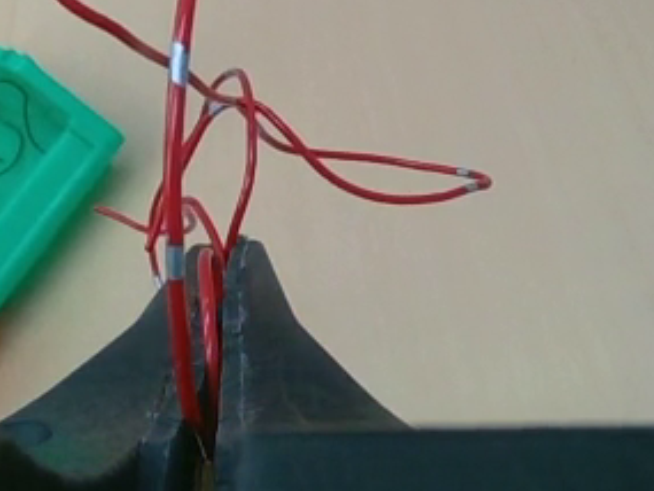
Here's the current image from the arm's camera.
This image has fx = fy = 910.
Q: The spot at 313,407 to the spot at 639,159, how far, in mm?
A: 318 mm
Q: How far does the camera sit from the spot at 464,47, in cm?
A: 43.6 cm
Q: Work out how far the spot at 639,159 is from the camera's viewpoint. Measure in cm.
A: 37.0 cm
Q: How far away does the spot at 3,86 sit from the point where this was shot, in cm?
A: 52.5 cm
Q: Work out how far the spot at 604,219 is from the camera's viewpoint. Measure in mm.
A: 365 mm
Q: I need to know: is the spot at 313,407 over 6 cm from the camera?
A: yes
